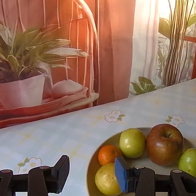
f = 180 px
measured distance the yellow fruit at pixel [106, 181] to the yellow-green apple at pixel [132, 142]: 3 inches
